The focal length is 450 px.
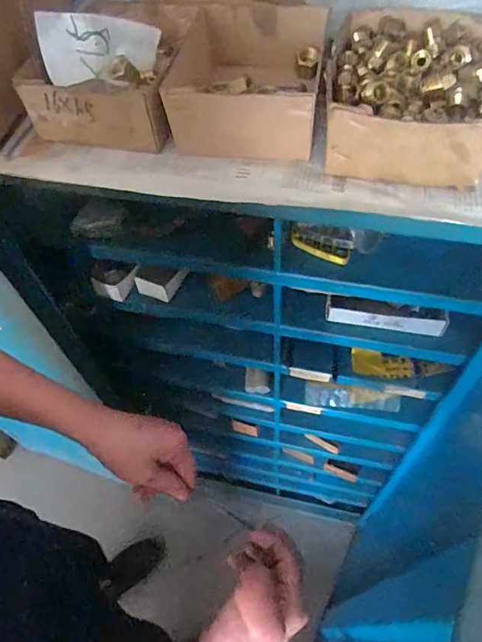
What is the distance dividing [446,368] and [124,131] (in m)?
0.49

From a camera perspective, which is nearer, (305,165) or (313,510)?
(305,165)

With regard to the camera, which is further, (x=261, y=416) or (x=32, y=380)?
(x=261, y=416)

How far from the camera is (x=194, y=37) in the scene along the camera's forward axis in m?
0.45

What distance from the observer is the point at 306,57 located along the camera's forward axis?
1.456 feet

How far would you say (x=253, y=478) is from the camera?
1199mm

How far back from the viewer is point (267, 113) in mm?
350

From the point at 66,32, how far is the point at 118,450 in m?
0.37

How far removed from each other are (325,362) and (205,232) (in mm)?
257

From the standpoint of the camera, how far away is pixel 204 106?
0.35m

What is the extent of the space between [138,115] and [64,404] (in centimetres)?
25.2

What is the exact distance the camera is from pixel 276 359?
2.088 ft

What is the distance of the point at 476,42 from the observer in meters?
0.40

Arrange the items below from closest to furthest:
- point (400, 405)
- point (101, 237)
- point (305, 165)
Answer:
1. point (305, 165)
2. point (101, 237)
3. point (400, 405)

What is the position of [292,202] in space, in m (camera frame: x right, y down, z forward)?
(0.040, -0.092, 0.352)

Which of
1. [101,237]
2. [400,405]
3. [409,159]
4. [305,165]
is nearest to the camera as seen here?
[409,159]

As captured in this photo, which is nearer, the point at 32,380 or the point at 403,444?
the point at 32,380

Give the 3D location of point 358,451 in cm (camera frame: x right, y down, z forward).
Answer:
(22.4, 24.9, 84.9)

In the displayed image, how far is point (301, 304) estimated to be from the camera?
546 millimetres

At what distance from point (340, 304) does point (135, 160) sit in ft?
0.93

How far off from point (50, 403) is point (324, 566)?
1.06m

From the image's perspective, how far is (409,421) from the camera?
70.6 centimetres

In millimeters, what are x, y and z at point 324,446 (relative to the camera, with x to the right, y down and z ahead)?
(165, 247, 878)
